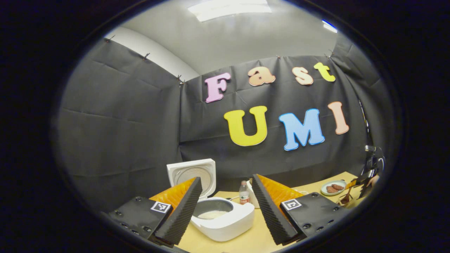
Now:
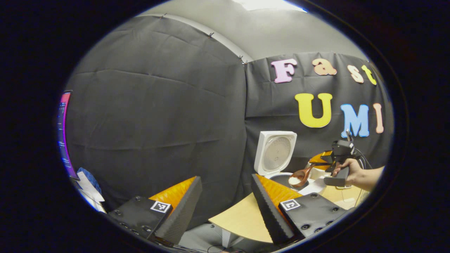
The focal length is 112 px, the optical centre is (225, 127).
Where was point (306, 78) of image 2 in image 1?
[237, 93]
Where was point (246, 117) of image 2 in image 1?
[181, 142]
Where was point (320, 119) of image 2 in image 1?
[255, 136]
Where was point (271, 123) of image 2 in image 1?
[204, 146]
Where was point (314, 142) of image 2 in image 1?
[253, 160]
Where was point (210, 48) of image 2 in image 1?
[141, 73]
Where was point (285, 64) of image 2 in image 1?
[218, 80]
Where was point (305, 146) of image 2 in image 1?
[242, 165]
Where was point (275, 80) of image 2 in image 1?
[206, 100]
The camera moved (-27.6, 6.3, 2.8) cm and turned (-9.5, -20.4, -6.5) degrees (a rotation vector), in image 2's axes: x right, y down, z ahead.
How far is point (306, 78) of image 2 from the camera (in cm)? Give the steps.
Match in image 1: (237, 93)
Lens distortion: too large to triangulate
Depth by eye ≈ 75.4 cm
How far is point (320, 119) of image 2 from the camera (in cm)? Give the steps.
Match in image 1: (255, 136)
Lens distortion: too large to triangulate
Depth by eye ≈ 67.9 cm
